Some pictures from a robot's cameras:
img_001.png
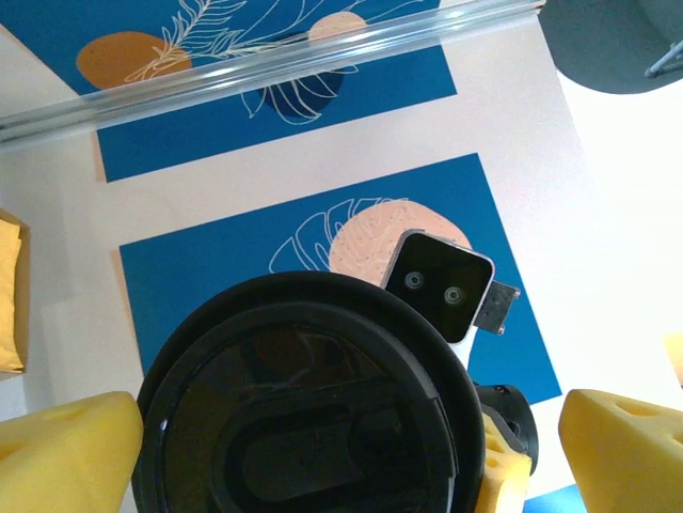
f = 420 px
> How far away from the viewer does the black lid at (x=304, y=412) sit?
Roughly 8.5 cm from the viewpoint.
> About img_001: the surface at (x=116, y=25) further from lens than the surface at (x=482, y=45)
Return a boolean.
False
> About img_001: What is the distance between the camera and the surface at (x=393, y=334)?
It's about 9.5 cm away.
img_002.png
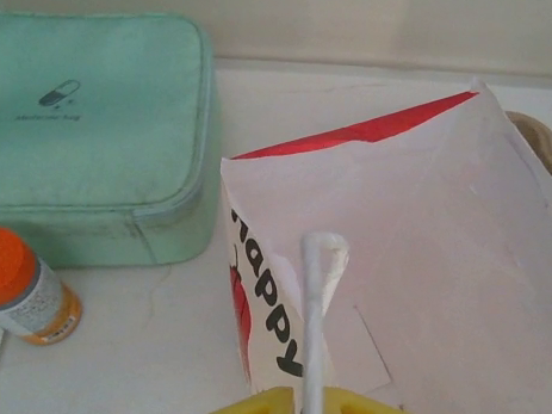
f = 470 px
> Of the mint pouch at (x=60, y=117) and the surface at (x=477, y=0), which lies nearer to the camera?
The mint pouch at (x=60, y=117) is nearer.
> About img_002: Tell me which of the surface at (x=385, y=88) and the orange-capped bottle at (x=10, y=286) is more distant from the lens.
Probably the surface at (x=385, y=88).
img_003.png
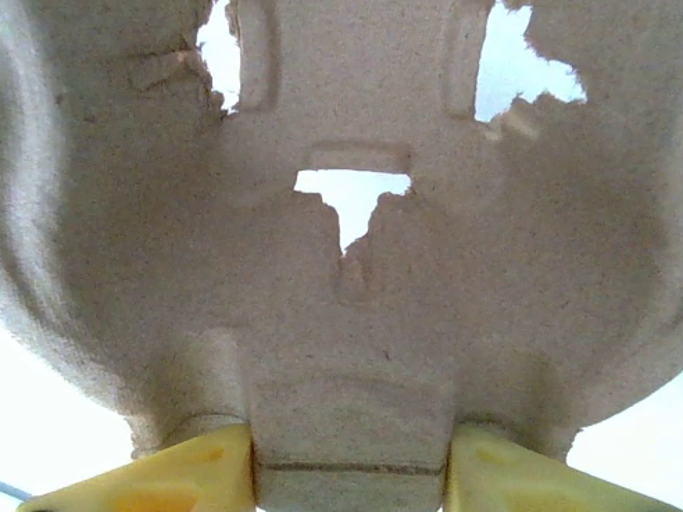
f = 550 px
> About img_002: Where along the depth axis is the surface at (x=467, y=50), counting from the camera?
Roughly 57.1 cm from the viewpoint.
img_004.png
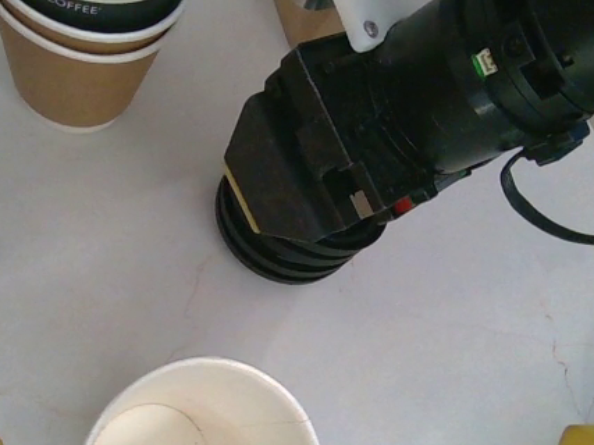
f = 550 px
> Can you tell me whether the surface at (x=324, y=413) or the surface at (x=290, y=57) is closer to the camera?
It looks like the surface at (x=290, y=57) is nearer.
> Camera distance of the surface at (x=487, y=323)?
Approximately 39.4 cm.
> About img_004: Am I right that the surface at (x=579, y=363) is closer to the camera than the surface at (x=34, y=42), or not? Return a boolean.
False
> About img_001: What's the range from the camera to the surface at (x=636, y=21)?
It's 189.0 cm away.
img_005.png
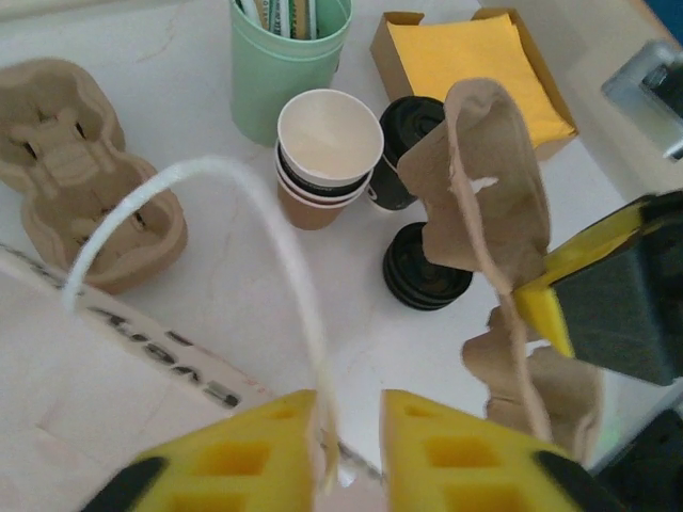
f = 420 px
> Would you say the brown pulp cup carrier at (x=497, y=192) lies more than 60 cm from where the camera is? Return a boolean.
False
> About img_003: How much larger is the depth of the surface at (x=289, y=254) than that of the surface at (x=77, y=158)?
by 2.8 cm
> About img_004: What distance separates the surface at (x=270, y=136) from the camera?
It's about 20.8 cm away.
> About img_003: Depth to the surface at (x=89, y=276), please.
Somewhere near 7.8 cm.
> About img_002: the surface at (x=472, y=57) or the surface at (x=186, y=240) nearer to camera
Should be the surface at (x=186, y=240).
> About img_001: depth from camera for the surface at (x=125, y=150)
I'd say 70.2 cm.
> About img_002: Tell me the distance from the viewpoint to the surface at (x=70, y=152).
I'd say 37.9 cm.
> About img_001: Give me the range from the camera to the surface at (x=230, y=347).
Estimated at 8.8 cm.
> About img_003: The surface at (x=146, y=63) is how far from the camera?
The camera is 7.6 cm from the surface at (x=146, y=63).
